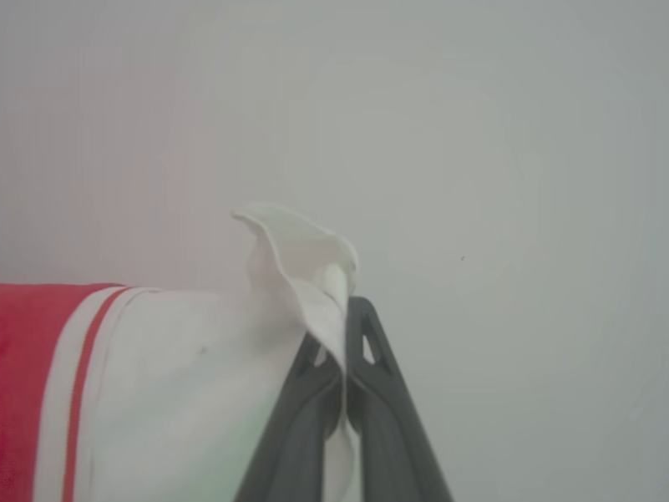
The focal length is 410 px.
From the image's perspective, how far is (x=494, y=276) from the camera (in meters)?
0.323

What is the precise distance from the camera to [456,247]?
0.322 metres

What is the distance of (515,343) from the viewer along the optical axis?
327mm

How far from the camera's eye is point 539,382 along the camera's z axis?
0.329m

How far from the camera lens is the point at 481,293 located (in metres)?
0.325

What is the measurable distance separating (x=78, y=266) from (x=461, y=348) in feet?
0.968

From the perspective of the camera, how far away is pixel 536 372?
12.91 inches

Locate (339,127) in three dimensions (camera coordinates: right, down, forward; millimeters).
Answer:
(4, -94, 313)

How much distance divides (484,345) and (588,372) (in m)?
0.085

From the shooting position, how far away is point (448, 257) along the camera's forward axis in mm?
323

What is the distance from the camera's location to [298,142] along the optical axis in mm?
315

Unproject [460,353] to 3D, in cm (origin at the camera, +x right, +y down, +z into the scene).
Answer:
(10.0, 8.1, 32.9)

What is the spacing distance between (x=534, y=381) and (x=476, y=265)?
0.104 metres

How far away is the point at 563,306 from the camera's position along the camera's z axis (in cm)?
32.4

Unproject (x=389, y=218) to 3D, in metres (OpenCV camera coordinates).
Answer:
(0.043, -0.025, 0.320)
